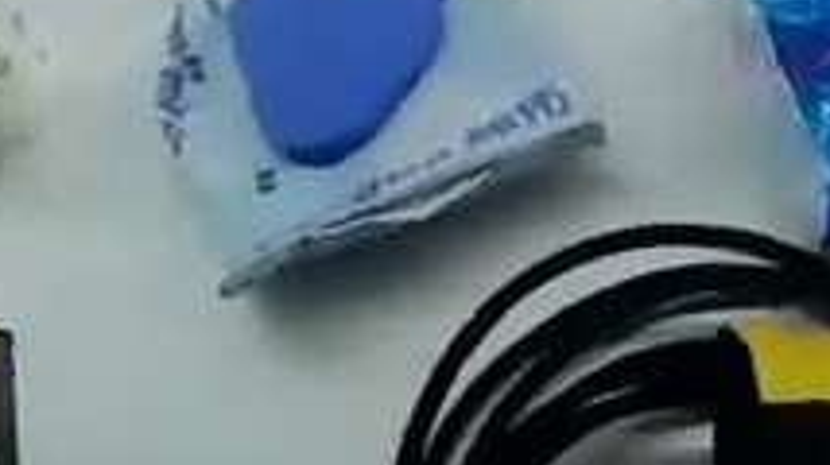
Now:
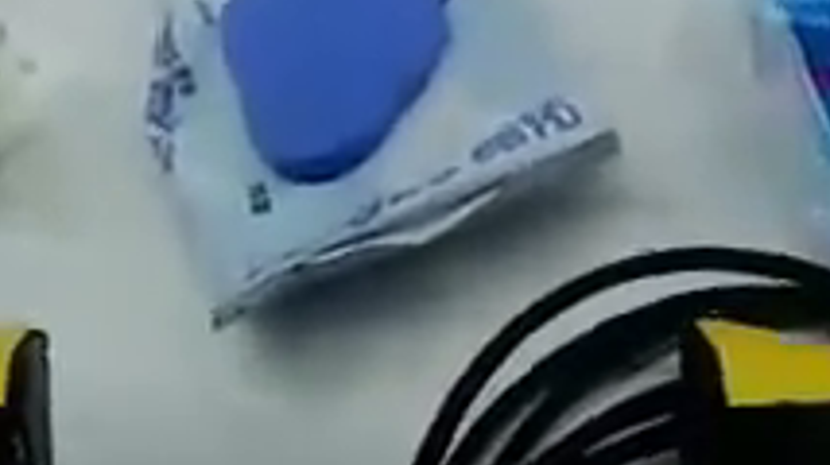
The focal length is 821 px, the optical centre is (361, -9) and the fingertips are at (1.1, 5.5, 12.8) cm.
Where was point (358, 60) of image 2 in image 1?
[360, 51]
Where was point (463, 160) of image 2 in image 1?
[457, 144]
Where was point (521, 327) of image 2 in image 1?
[508, 296]
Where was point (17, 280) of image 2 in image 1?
[28, 261]
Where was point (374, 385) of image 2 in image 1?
[371, 350]
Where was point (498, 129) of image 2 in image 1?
[491, 117]
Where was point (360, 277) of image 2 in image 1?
[360, 251]
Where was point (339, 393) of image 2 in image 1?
[338, 357]
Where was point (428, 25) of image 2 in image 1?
[426, 19]
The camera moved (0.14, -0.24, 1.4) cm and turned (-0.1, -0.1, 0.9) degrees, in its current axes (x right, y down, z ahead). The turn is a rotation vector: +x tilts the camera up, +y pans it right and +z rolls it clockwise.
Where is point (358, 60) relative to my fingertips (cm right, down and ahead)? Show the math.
In image 1: (360, 51)
Lens distortion: too large to triangulate
Depth ~ 24.9 cm
Right of the camera = (x - centre x) * depth / focal length = (358 - 361) * 24.9 / 821 = -0.1 cm
Down from the camera = (y - centre y) * depth / focal length = (60 - (-9)) * 24.9 / 821 = 2.1 cm
Offset = (right, down, depth) - fingertips = (-0.1, 2.1, 24.9) - (1.1, 5.5, 12.8) = (-1.2, -3.4, 12.1) cm
Is that point where the fingertips would close? no
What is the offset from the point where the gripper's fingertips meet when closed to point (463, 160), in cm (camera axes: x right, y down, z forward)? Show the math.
In image 1: (457, 144)
Lens distortion: too large to triangulate
Depth ~ 19.7 cm
Right of the camera ~ 2.5 cm
Down from the camera ~ 4.2 cm
Offset = (right, down, depth) - fingertips = (2.5, 4.2, 19.7) - (1.1, 5.5, 12.8) = (1.4, -1.3, 6.9) cm
Is that point where the fingertips would close? no
